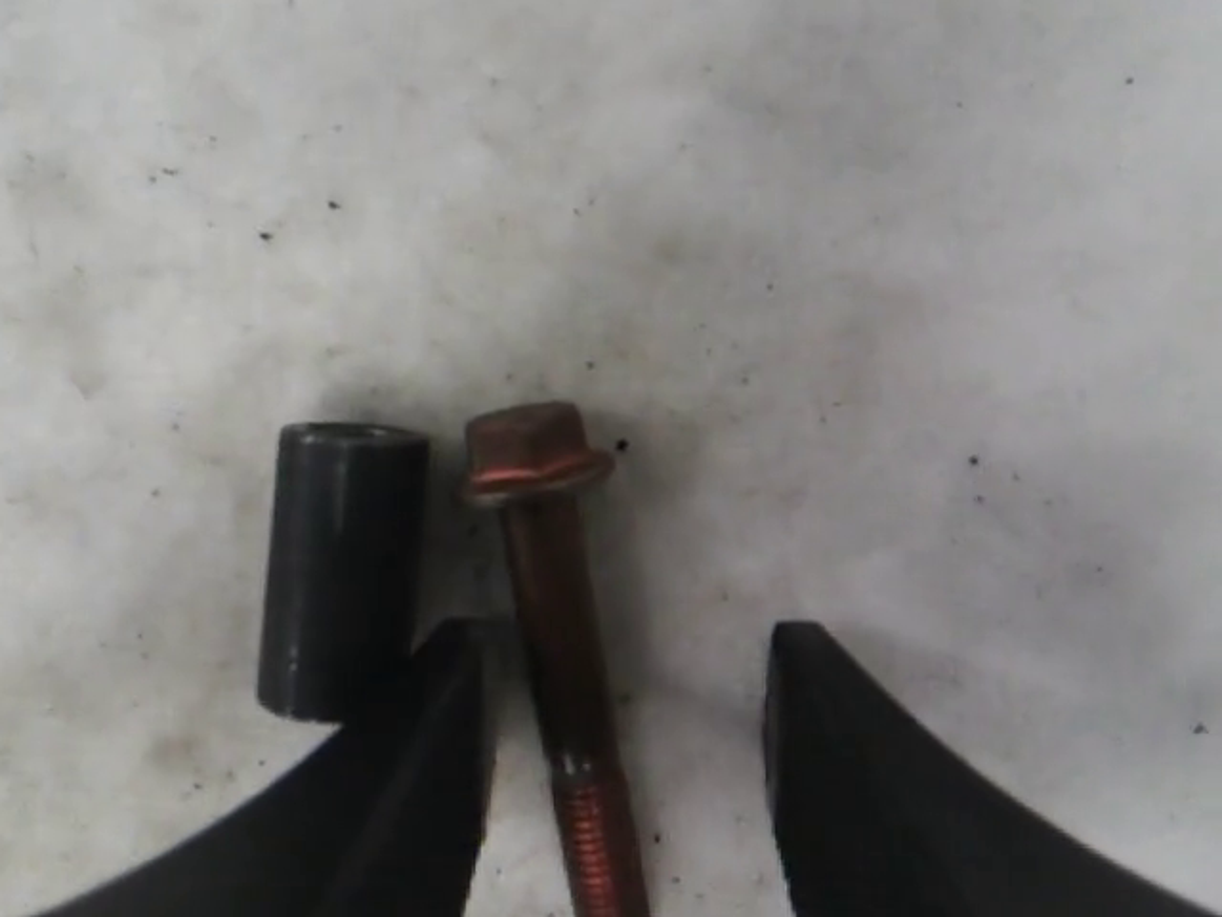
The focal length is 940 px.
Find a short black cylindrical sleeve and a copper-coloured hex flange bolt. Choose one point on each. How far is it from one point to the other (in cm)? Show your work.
Short black cylindrical sleeve: at (346, 566), depth ≈ 10.9 cm
Copper-coloured hex flange bolt: at (547, 574), depth ≈ 11.3 cm
Difference in the image plane ≈ 2.3 cm
Depth difference = 11.3 − 10.9 = 0.4 cm
Total distance = √(difference in the image plane² + depth difference²) = √(2.3² + 0.4²) = 2.3 cm
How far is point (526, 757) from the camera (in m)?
0.125
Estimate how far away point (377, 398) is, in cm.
12.1
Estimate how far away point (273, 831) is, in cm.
7.0
